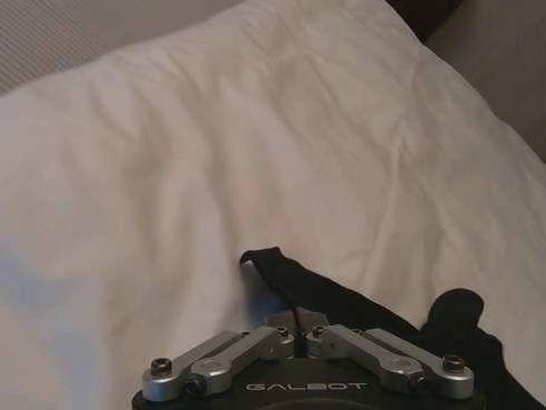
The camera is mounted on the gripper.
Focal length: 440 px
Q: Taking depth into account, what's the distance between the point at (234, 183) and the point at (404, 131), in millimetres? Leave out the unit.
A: 391
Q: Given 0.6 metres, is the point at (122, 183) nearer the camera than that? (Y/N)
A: Y
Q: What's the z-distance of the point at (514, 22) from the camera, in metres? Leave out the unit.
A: 2.94
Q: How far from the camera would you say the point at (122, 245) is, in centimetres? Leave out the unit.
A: 26
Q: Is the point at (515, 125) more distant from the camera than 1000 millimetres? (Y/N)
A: Y
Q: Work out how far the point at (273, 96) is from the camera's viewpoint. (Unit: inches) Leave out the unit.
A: 19
